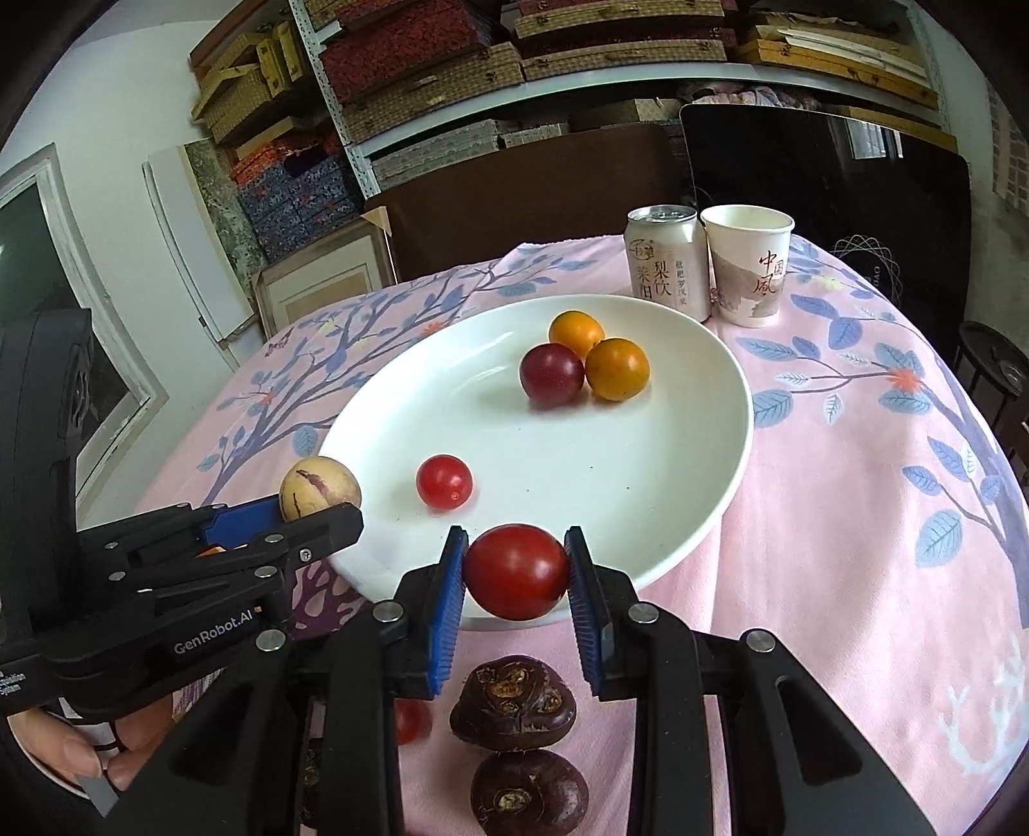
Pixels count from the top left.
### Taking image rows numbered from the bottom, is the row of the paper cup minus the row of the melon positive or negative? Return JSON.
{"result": "positive"}

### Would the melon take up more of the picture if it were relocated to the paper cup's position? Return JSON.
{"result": "no"}

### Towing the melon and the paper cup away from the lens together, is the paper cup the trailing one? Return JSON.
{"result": "no"}

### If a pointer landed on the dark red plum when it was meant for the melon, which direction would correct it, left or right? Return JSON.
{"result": "left"}

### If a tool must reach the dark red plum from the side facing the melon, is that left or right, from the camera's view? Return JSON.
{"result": "left"}

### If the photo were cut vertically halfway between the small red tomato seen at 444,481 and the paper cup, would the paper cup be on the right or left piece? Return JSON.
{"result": "right"}

